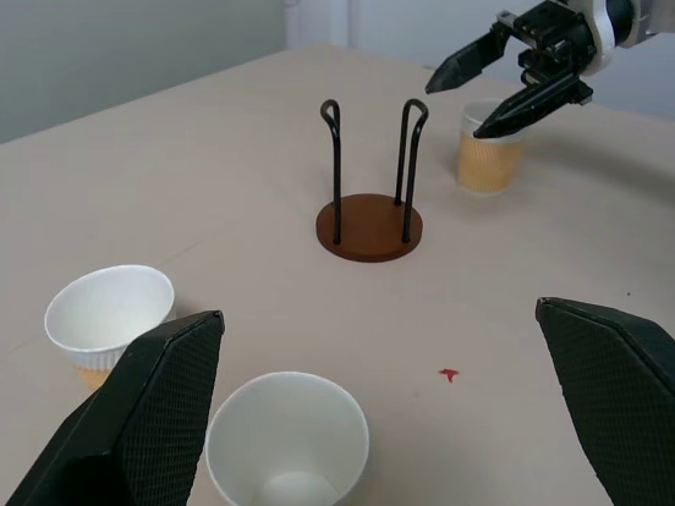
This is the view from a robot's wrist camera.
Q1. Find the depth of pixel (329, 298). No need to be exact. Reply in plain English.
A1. 395 millimetres.

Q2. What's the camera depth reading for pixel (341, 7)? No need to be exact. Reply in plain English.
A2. It's about 956 millimetres away.

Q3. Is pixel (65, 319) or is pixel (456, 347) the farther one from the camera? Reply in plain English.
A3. Pixel (456, 347) is deeper.

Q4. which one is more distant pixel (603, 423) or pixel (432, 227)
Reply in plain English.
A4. pixel (432, 227)

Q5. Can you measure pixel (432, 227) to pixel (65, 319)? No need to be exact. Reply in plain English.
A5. It's about 323 millimetres.

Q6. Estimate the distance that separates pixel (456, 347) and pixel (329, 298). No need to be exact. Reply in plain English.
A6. 107 millimetres or so.

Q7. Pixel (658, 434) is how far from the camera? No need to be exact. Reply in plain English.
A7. It's about 67 millimetres away.

